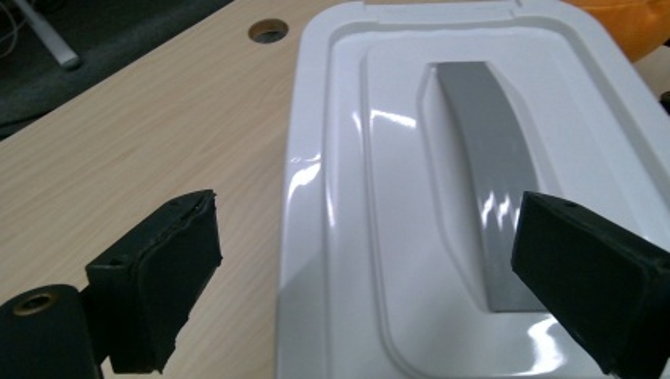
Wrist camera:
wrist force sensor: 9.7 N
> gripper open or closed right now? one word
open
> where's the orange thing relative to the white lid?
next to it, behind its far right corner
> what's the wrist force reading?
9.7 N
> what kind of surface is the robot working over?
It's a light wood-grain table top with a round hole in it.
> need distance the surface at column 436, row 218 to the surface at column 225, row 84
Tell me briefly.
I get 31.1 cm.
